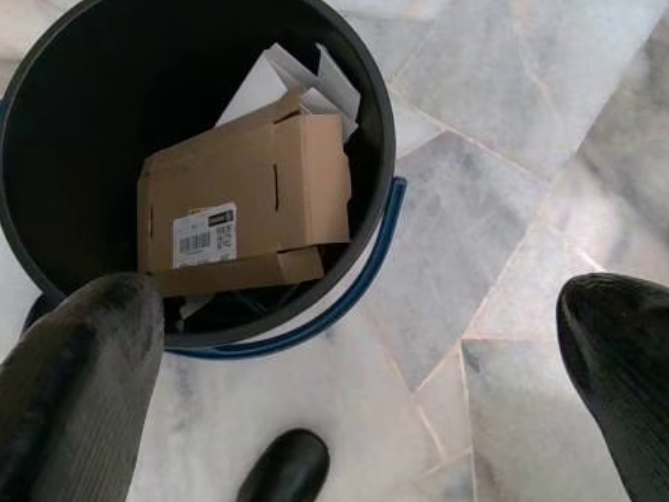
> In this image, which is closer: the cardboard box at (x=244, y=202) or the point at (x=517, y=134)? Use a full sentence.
Checking the cardboard box at (x=244, y=202) against the point at (x=517, y=134), the one with less depth is the cardboard box at (x=244, y=202).
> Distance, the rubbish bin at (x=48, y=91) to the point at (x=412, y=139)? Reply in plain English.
Straight-line distance, the rubbish bin at (x=48, y=91) to the point at (x=412, y=139): 41.6 centimetres.
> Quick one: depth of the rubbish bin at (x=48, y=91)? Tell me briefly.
The rubbish bin at (x=48, y=91) sits 44.0 centimetres from the camera.
